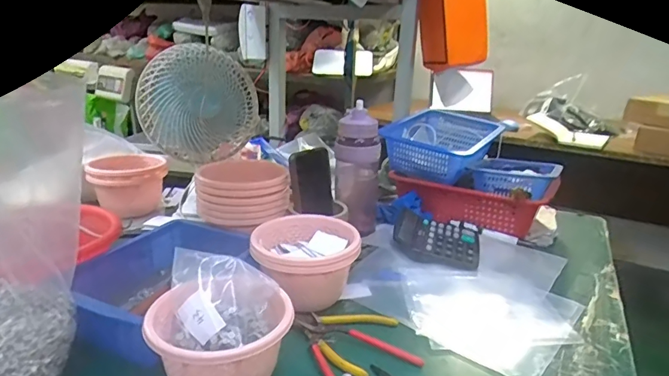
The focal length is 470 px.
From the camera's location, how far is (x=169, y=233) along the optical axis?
756 millimetres

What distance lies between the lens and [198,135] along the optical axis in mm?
850

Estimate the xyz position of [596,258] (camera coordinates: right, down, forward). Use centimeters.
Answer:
(47.5, 12.9, 84.8)

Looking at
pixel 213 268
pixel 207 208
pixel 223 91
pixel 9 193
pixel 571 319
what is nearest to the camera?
pixel 9 193

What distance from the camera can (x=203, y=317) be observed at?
0.509 m

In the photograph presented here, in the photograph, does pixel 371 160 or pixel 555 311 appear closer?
pixel 555 311

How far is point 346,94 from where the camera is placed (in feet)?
7.836

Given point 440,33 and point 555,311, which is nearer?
point 555,311

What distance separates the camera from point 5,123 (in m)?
0.418

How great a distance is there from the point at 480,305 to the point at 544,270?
7.12 inches

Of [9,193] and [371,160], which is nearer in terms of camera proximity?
[9,193]

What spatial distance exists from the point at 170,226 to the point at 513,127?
1766 mm

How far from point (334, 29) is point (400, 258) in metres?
1.808

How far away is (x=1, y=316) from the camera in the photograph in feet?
1.638

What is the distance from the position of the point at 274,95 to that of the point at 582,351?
0.873 m

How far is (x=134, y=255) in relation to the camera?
2.259 feet

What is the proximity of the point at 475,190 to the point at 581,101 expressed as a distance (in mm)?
1972

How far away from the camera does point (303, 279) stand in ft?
2.009

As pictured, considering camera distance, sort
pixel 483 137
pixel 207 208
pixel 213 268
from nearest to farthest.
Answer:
pixel 213 268 < pixel 207 208 < pixel 483 137

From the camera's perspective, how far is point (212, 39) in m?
2.741

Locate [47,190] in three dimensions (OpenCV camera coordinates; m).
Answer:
(-0.284, 0.002, 0.461)

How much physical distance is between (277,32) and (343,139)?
441 mm

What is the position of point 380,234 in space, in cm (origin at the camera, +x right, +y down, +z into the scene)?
(7.9, 8.0, 80.9)
